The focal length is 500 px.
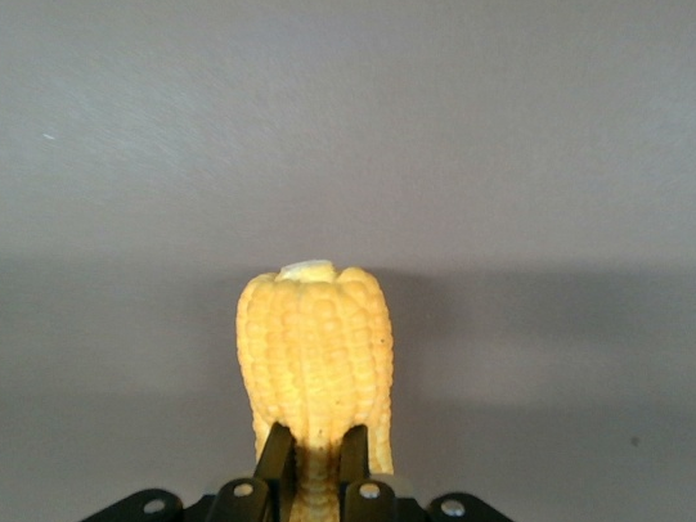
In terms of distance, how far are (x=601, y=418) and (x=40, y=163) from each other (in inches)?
9.44

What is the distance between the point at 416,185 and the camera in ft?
0.610

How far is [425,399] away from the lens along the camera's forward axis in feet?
0.634

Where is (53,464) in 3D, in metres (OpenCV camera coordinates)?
(-0.124, 0.086, 0.206)

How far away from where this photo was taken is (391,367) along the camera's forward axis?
16.1 cm

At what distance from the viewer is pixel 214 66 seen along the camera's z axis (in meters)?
0.187

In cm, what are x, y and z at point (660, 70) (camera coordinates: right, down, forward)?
(11.2, -6.8, 17.7)

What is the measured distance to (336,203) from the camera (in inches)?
7.42

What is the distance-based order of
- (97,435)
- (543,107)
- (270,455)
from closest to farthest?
(270,455)
(543,107)
(97,435)

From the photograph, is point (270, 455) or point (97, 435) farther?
point (97, 435)

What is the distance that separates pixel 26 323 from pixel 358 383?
5.62 inches

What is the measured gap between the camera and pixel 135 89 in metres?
0.189

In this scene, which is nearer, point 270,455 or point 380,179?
point 270,455

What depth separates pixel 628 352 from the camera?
18.7 centimetres

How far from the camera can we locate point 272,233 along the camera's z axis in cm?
19.1

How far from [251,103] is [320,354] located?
0.099m

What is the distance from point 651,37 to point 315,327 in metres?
0.156
